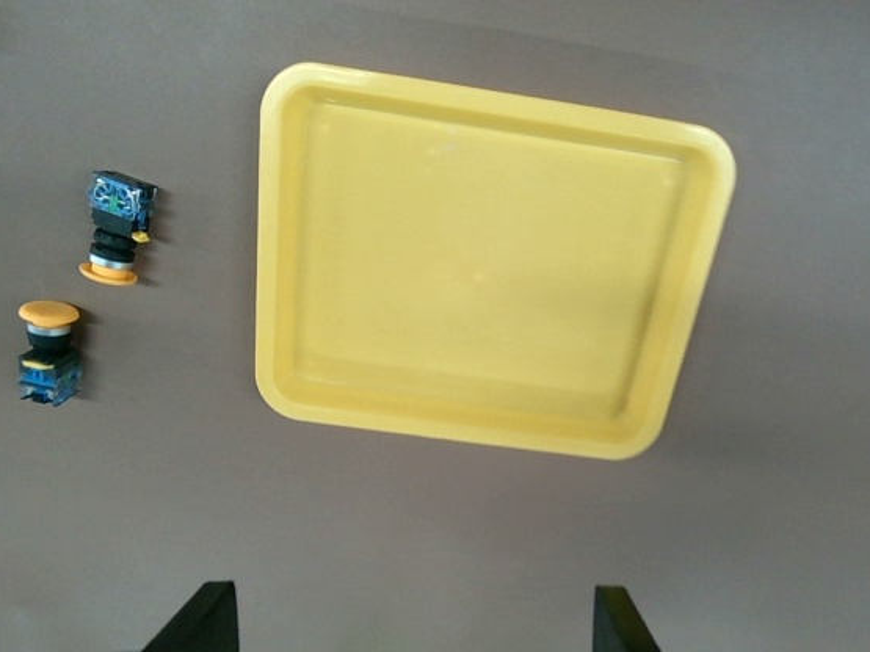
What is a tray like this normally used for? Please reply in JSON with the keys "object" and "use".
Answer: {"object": "tray", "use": "holding, sorting or carrying small items"}
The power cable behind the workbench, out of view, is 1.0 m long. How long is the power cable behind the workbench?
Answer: The power cable is 1.0 m long.
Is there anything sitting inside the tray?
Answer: No, the tray is empty.
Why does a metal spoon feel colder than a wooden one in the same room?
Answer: Metal conducts heat away from your hand faster than wood does.
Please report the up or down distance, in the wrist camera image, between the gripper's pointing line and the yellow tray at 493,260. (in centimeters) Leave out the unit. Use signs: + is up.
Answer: +11.5
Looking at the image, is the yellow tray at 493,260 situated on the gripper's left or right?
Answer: right
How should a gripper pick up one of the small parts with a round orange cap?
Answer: Grip it gently around its sturdy body and avoid pressing on the cap.
